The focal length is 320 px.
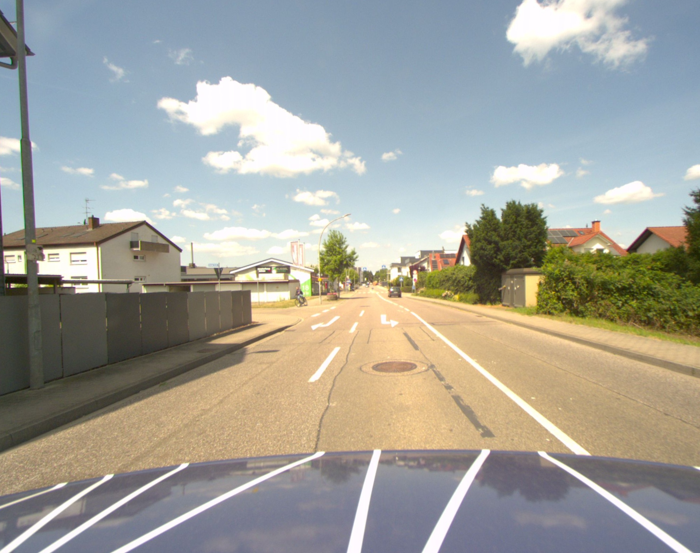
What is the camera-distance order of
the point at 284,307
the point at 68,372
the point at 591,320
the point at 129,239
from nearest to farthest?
the point at 68,372, the point at 591,320, the point at 284,307, the point at 129,239

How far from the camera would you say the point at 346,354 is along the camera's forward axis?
807cm

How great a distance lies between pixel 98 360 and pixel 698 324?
18.6 meters

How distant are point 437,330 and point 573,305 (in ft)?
21.0

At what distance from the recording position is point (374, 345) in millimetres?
9211

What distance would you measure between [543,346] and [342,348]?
5398 millimetres

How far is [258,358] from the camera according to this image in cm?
830

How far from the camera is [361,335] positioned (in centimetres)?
1119

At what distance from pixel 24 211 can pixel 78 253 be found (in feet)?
144

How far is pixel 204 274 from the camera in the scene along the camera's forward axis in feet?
225

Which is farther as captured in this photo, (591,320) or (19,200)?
(591,320)

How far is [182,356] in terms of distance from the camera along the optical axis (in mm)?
8302

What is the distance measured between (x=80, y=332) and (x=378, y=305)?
20282 millimetres

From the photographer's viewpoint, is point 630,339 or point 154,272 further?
point 154,272

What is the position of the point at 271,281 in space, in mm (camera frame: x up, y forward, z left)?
(-579, 37456, 8583)

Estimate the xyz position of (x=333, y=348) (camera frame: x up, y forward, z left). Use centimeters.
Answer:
(-204, 903, 40)

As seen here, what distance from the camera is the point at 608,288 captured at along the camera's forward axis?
480 inches

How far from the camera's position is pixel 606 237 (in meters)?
32.2

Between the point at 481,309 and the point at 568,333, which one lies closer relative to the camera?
the point at 568,333

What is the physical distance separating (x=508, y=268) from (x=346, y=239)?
77.7 feet

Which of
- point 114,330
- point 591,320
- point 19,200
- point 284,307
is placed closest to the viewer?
point 19,200

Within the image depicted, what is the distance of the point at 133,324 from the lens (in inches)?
296

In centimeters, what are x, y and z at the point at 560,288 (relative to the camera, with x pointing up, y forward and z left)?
(-50, 1243, -872)
